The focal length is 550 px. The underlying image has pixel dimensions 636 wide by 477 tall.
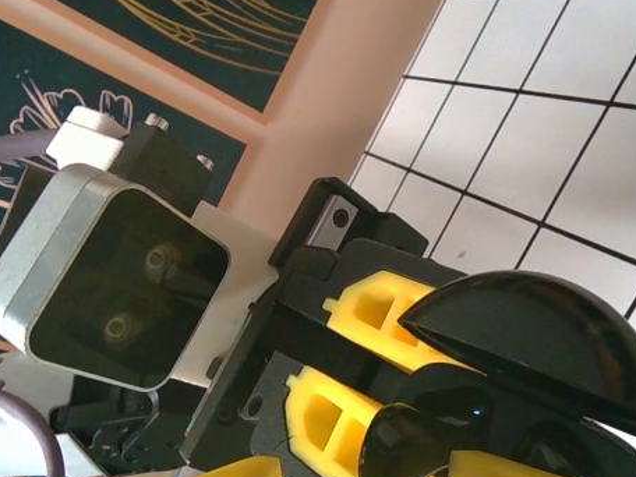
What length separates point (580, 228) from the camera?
1.248 ft

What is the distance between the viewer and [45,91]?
612 millimetres

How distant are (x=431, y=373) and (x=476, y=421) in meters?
0.01

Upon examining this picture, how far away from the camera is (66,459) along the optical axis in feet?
0.85

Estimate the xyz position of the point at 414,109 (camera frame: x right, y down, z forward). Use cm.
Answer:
(10.9, -14.3, 62.2)

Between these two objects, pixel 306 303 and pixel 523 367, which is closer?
pixel 523 367

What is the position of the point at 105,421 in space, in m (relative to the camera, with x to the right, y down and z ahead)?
(-0.096, 0.083, 0.250)

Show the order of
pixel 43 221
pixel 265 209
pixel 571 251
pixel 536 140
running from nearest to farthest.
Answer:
pixel 43 221 < pixel 571 251 < pixel 536 140 < pixel 265 209

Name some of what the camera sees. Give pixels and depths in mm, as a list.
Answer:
- earbud (416, 448): 89 mm

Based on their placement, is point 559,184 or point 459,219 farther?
point 459,219

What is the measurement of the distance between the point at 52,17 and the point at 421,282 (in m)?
0.60

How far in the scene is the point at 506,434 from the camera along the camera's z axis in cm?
8.7

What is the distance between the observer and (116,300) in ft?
0.42

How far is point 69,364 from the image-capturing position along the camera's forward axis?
0.402 ft

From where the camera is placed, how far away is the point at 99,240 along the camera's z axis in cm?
12.1

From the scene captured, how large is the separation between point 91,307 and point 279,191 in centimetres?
61.7

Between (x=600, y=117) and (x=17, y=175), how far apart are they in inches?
22.90

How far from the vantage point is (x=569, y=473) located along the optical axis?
8.0cm
